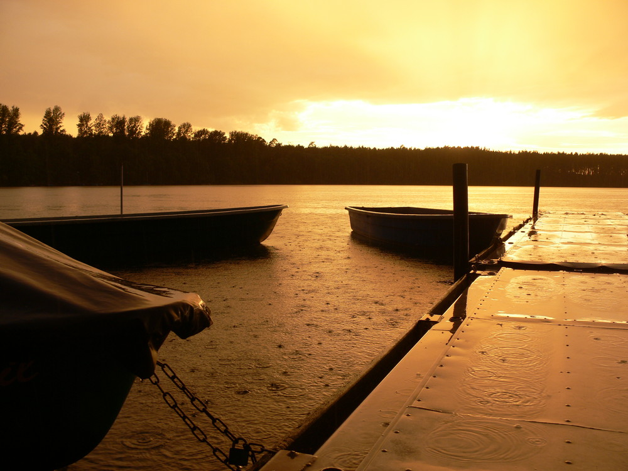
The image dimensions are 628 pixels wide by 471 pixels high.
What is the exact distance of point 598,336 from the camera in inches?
175

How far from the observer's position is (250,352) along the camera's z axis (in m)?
6.30

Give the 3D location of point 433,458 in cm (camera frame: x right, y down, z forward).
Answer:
(58, 107, 253)

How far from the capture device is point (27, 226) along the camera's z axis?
12844mm

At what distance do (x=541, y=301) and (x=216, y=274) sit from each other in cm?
847

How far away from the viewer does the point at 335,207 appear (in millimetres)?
54250

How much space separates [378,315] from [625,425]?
219 inches

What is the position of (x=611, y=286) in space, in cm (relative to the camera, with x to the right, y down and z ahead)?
(389, 66, 686)

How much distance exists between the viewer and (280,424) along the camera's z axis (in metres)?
4.34

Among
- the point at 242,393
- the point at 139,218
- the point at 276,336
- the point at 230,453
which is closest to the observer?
the point at 230,453

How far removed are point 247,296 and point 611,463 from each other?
807cm

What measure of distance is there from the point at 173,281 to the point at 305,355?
21.5 ft

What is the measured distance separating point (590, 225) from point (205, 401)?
17.5 metres

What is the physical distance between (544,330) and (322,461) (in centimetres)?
294

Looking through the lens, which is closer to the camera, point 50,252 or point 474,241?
point 50,252

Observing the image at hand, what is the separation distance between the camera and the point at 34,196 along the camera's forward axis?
71312 millimetres

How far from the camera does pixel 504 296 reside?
6277 mm

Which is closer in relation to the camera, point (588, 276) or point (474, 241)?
point (588, 276)

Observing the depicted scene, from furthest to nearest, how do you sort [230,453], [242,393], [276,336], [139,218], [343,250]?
[343,250] → [139,218] → [276,336] → [242,393] → [230,453]

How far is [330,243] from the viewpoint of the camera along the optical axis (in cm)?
2036

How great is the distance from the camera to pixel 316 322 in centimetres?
783

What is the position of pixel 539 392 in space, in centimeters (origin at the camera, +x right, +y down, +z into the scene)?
(141, 99, 329)

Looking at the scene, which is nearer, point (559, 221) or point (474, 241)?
point (474, 241)
